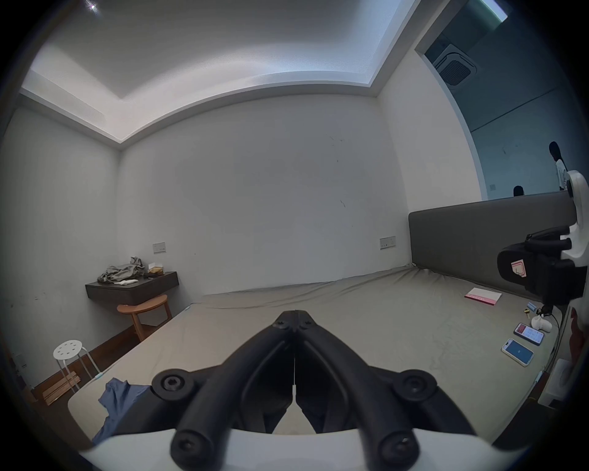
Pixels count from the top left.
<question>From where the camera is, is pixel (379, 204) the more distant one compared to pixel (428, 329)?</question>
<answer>yep</answer>
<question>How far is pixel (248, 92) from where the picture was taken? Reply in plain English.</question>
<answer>Pixel (248, 92) has a depth from the camera of 1.27 m.</answer>
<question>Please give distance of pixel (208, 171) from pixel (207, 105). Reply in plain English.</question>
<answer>Pixel (208, 171) and pixel (207, 105) sit about 0.74 m from each other.</answer>
